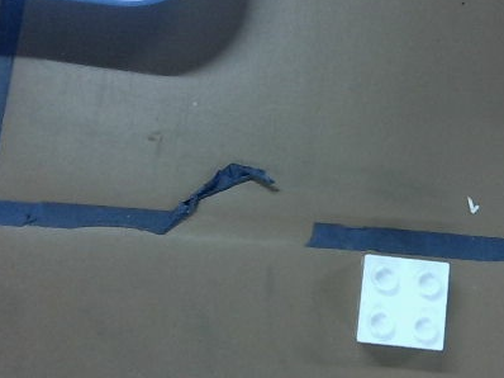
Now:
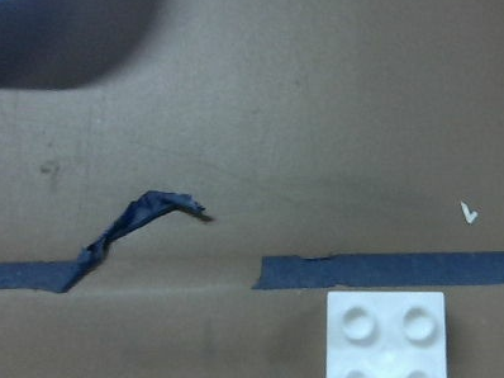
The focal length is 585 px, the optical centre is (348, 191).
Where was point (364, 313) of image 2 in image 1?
[390, 273]
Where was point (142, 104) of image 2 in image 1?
[229, 94]
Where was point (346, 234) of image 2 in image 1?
[379, 212]
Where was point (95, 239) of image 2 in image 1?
[189, 196]
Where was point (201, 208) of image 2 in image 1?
[272, 181]
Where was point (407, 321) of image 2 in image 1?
[421, 281]
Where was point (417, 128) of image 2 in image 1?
[440, 136]
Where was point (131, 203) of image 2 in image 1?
[217, 171]
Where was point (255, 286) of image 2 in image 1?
[307, 244]
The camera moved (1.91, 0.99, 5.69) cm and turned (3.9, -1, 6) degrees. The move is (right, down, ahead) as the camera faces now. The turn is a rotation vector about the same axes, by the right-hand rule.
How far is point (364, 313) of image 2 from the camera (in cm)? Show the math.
In image 1: (390, 273)
Lens distortion: small
With the camera's turn undone = (390, 273) rotated by (-3.9, 1, -6) degrees = (411, 309)
Parallax in x = 411 - 364 = 47 px
Pixels from centre = 411 - 348 = 63 px
Depth = (focal length · move right - pixels from centre · move ahead) / parallax = (585 · 1.91 - 63 · 5.69) / 47 = (1117.35 - 358.47) / 47 = 758.88 / 47 = 16.1 cm
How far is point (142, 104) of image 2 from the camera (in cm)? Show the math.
In image 1: (229, 94)
Lens distortion: small
With the camera's turn undone = (229, 94) rotated by (-3.9, 1, -6) degrees = (233, 147)
Parallax in x = 233 - 142 = 91 px
Pixels from centre = 233 - 348 = -115 px
Depth = (focal length · move right - pixels from centre · move ahead) / parallax = (585 · 1.91 - (-115) · 5.69) / 91 = (1117.35 - (-654.35)) / 91 = 1771.7 / 91 = 19.5 cm
